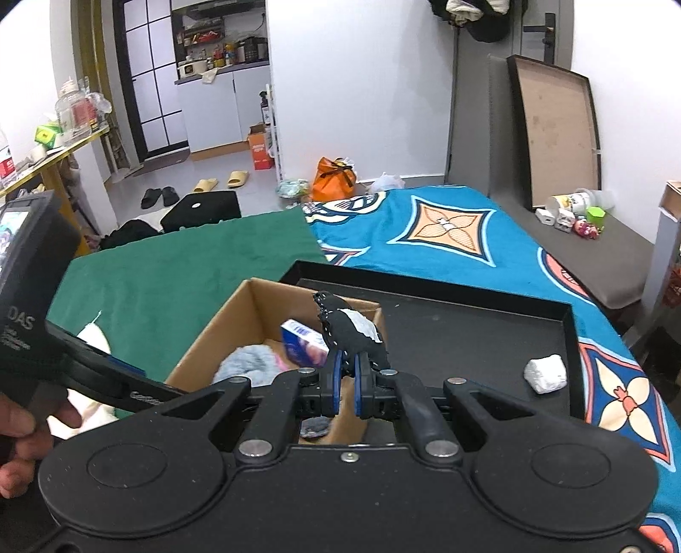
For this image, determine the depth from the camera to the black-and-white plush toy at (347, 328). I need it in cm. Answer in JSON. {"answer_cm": 13.7}
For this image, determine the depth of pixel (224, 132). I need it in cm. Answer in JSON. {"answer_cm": 236.6}
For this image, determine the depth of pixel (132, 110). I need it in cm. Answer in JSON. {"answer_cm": 228.7}
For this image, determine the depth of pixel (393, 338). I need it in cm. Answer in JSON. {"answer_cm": 39.1}
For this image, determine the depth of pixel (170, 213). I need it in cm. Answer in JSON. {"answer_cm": 119.5}
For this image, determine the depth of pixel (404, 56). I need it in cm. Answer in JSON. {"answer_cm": 127.1}
